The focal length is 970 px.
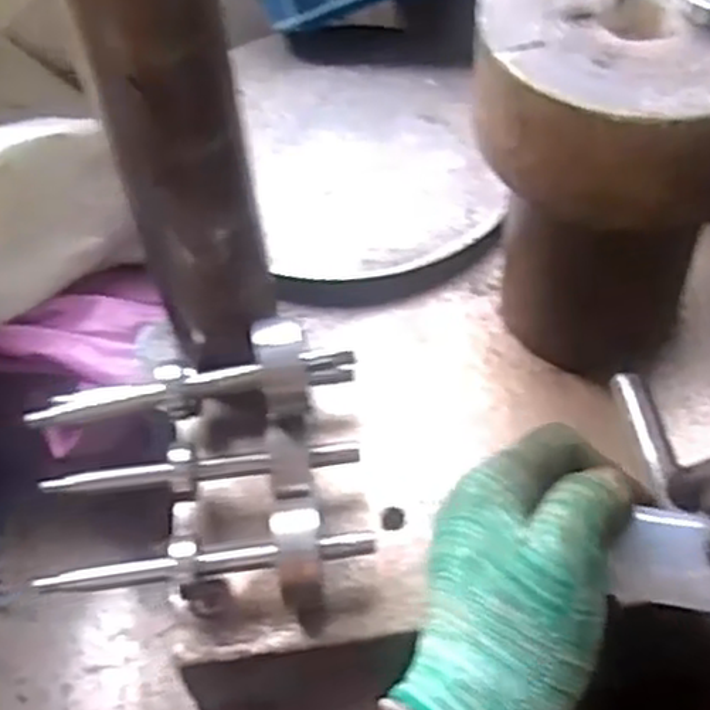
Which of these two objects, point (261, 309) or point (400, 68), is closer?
point (261, 309)

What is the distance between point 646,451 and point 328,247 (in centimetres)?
24.3

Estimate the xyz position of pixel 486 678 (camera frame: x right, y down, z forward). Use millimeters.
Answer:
(47, 114, 350)

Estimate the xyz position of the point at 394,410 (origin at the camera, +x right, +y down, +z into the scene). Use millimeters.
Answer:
(25, 32, 586)

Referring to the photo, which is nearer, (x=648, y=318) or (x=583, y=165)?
(x=583, y=165)

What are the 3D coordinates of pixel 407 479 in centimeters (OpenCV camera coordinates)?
(3.1, 7.0, 55.5)

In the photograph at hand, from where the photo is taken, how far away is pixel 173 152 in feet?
1.472

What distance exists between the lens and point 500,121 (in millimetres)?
439

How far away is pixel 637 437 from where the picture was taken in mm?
537

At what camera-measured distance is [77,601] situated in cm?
99.9

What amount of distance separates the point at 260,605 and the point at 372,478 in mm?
92

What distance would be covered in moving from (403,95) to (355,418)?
0.266 metres

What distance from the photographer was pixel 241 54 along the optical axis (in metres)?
0.753

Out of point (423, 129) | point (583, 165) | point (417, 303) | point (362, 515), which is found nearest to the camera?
point (583, 165)

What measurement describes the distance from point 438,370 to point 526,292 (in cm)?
7.2

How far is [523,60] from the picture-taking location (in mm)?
423

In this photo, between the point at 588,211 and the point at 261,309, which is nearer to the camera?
the point at 588,211

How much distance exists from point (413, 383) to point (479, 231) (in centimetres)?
11.2

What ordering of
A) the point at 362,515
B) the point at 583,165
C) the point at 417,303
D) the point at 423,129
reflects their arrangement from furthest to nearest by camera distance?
the point at 423,129 > the point at 417,303 > the point at 362,515 > the point at 583,165

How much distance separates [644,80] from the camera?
1.344ft

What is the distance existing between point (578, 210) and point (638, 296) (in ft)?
0.444

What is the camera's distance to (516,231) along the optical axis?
0.567 meters

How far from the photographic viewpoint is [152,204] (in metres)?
0.480
